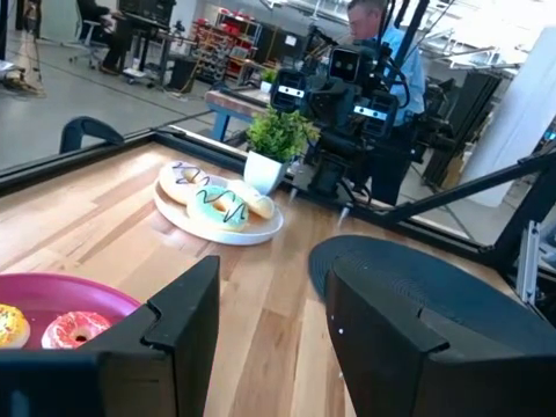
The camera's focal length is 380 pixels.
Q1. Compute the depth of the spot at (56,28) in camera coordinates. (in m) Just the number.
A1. 4.44

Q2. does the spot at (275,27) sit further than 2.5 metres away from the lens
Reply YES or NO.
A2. YES.

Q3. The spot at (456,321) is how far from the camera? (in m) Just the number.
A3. 0.50

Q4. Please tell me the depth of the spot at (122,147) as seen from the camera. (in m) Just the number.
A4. 0.65

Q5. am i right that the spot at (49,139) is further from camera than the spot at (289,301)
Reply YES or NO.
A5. YES.

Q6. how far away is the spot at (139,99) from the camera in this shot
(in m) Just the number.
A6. 4.83

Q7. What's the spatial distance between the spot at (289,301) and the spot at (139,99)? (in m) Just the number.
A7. 5.03

